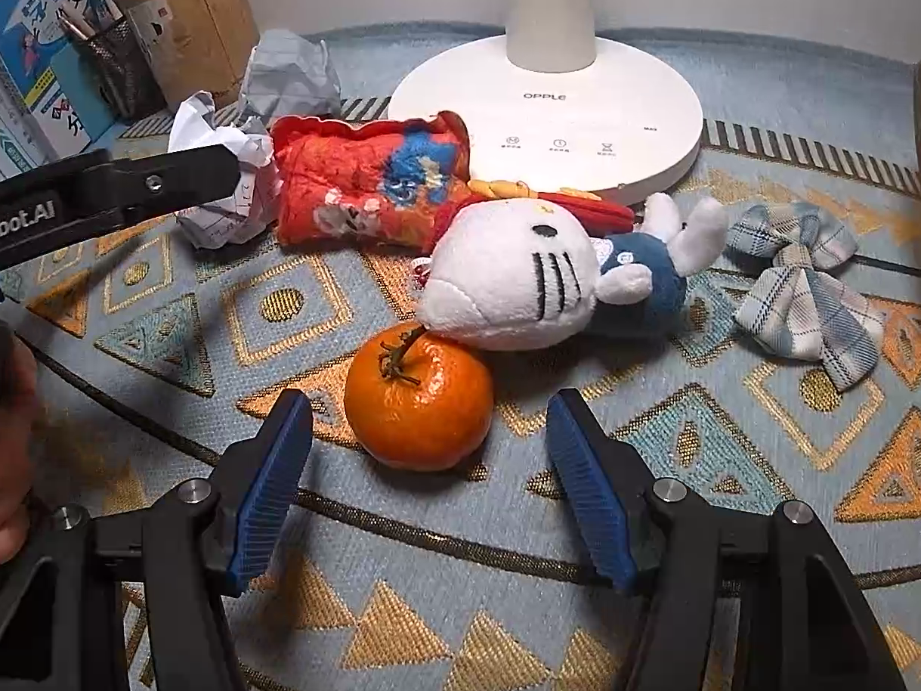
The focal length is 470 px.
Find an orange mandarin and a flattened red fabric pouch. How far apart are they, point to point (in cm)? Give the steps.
Orange mandarin: at (420, 404), depth ≈ 10.6 cm
Flattened red fabric pouch: at (371, 185), depth ≈ 16.8 cm
Difference across the image ≈ 6.6 cm
Depth difference = 16.8 − 10.6 = 6.2 cm
Straight-line distance = √(difference across the image² + depth difference²) = √(6.6² + 6.2²) = 9.1 cm
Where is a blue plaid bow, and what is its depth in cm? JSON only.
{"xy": [798, 291], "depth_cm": 11.8}
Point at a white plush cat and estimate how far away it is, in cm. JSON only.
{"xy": [518, 283], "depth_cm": 10.9}
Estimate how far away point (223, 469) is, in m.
0.081
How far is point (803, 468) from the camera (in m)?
0.095
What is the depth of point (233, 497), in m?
0.073
